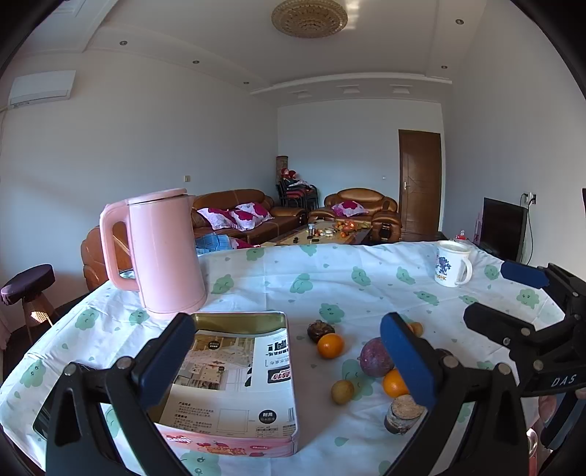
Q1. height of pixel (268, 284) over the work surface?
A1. 0.0 centimeters

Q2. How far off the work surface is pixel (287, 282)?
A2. 0.0 centimeters

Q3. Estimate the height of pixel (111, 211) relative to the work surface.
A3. 20.4 centimeters

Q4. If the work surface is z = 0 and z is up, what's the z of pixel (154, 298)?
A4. 3.7 centimeters

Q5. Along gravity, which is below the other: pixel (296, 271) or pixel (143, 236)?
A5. pixel (296, 271)

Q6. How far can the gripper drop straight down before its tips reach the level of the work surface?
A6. 15.4 centimeters

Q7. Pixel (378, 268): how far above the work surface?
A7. 1.5 centimeters

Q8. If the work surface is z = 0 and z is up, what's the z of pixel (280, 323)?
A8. 2.5 centimeters

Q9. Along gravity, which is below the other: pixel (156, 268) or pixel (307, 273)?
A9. pixel (307, 273)

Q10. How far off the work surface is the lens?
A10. 22.8 centimeters

